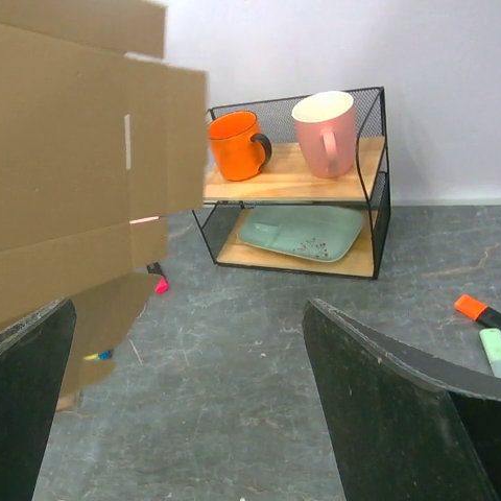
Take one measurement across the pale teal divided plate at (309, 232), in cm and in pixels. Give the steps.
True size ≈ 21.6 cm
Edge pixels: (244, 221), (355, 238)
Apparent size = √((355 - 244)² + (238 - 221)²) = 112 px
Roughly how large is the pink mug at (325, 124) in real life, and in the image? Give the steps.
True size ≈ 11.9 cm
Edge pixels: (321, 93), (332, 177)
Apparent size = √((332 - 321)² + (177 - 93)²) = 85 px
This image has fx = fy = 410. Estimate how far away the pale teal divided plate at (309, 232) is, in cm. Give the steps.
Depth = focal length · true size / apparent size = 410 · 21.6 / 112 = 79.1 cm
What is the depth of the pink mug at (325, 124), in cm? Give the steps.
Depth = focal length · true size / apparent size = 410 · 11.9 / 85 = 57.4 cm
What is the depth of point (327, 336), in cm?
12.3
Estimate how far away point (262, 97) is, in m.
0.729
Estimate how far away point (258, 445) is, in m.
0.534
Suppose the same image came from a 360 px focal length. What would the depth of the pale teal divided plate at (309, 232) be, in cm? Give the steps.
Depth = focal length · true size / apparent size = 360 · 21.6 / 112 = 69.4 cm
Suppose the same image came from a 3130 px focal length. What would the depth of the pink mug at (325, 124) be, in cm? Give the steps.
Depth = focal length · true size / apparent size = 3130 · 11.9 / 85 = 438.2 cm
